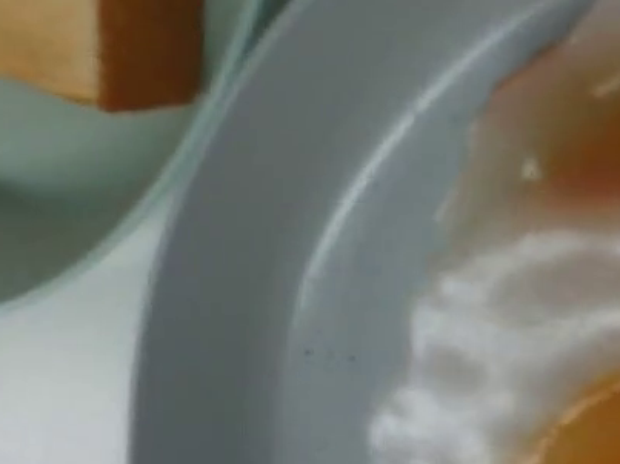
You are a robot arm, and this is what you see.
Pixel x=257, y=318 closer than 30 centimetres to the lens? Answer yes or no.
Yes.
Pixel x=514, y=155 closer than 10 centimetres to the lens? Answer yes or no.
No.
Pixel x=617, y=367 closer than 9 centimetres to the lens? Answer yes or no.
No.
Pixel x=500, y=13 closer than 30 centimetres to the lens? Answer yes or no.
Yes.
